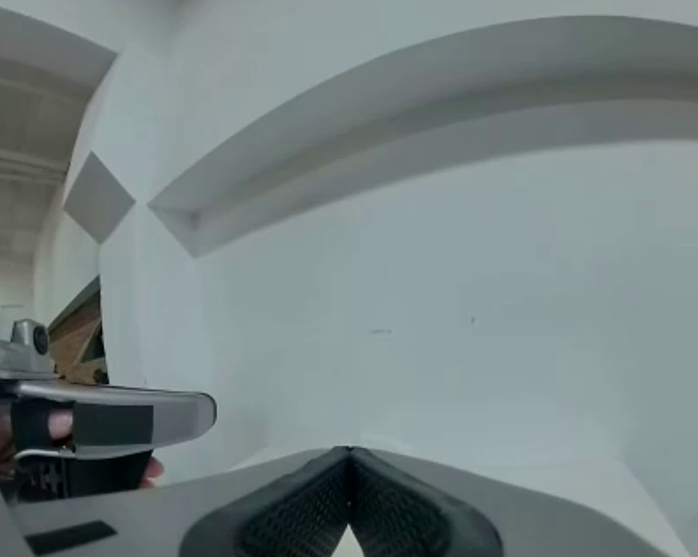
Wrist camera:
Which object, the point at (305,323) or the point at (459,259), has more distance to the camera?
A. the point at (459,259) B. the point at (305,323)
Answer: B. the point at (305,323)
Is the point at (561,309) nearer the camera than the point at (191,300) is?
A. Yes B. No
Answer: A. Yes
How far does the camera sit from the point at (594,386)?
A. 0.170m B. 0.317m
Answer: B. 0.317m
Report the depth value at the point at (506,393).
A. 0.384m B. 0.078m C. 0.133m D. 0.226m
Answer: A. 0.384m
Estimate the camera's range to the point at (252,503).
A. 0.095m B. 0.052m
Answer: B. 0.052m
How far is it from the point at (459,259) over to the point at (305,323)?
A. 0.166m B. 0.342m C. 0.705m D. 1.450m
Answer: B. 0.342m
